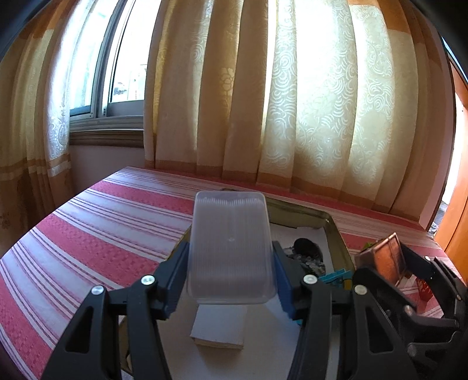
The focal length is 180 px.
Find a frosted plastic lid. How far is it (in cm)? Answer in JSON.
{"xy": [231, 269], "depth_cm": 9.6}
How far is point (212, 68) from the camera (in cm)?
33.1
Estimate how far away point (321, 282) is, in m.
0.071
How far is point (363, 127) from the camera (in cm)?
35.8
